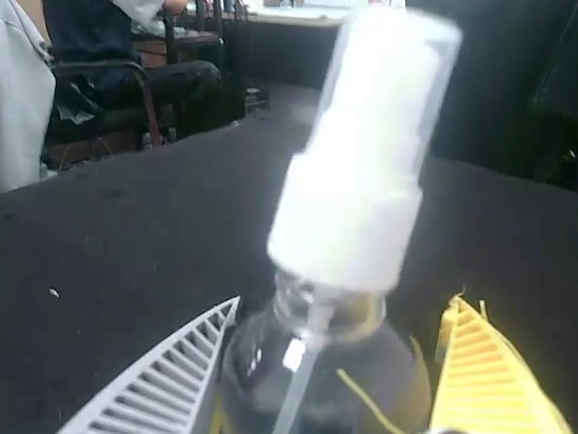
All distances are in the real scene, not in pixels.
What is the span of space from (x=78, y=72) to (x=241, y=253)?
116.4 centimetres

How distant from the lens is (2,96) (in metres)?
1.02

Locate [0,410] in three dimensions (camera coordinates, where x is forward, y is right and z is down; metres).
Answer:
(0.194, -0.116, 0.078)

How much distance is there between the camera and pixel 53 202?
1.148ft

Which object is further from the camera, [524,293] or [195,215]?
[195,215]

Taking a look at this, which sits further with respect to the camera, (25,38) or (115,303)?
(25,38)

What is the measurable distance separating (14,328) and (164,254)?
88 millimetres

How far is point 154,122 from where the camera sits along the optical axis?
1.42m

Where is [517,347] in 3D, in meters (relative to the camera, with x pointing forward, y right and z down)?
(0.227, 0.108, 0.062)

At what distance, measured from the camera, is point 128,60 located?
4.575 feet

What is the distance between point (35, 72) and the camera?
1.09m

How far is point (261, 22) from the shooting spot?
1.66 m

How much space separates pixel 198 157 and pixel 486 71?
280 mm

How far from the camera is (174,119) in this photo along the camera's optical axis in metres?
1.51

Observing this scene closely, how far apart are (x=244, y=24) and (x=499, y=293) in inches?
65.12

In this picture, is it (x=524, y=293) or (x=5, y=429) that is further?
(x=524, y=293)

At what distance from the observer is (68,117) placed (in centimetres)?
124.9

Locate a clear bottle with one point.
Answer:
(316, 385)
